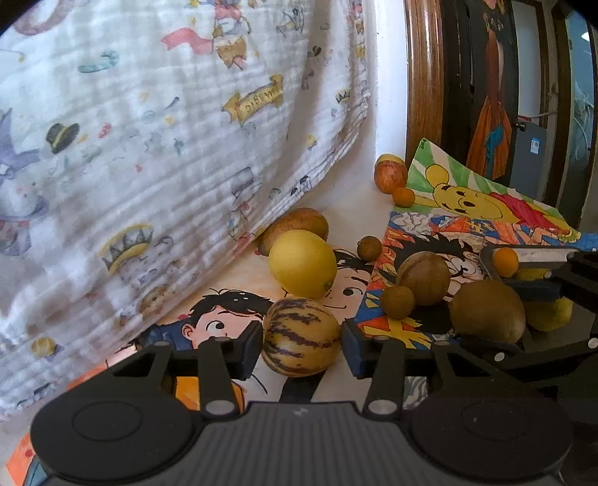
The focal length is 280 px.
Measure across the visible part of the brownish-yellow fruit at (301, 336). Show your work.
Actual span ≈ 4.3 cm
Edges: (300, 376), (303, 298)
Span in the image = √((303 - 300)² + (376 - 298)²) = 78 px
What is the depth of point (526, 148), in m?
1.228
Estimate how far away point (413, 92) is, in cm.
45.6
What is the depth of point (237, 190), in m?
0.203
